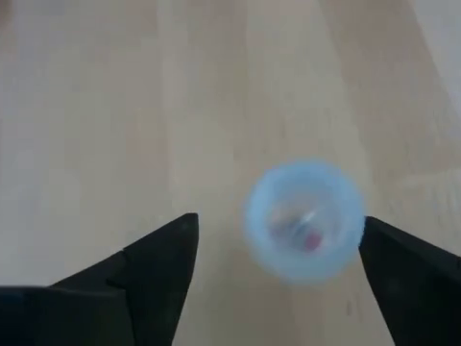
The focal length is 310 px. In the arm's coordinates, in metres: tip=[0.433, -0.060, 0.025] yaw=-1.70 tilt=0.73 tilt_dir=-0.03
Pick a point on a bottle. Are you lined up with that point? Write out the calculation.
Bottle: pixel (304, 205)
Spot straight below the gripper: (280, 243)
Offset right in the image ≈ 0.012 m
Offset up in the image ≈ 0.017 m
Image right, in the arm's axes = (cos(yaw), sin(yaw)) = (cos(-1.70), sin(-1.70)) = (-0.129, -0.992)
Image up, in the arm's axes = (-sin(yaw), cos(yaw)) = (0.992, -0.129)
Move = offset right * image right + offset up * image up = 0.012 * (-0.129, -0.992) + 0.017 * (0.992, -0.129) = (0.015, -0.014) m
Target = tip + move = (0.433, -0.060) + (0.015, -0.014) = (0.448, -0.074) m
Distance to move = sqrt(0.015^2 + (-0.014)^2) = 0.021 m
Lined up (within 0.02 m)? 0.021 >= 0.02, so no
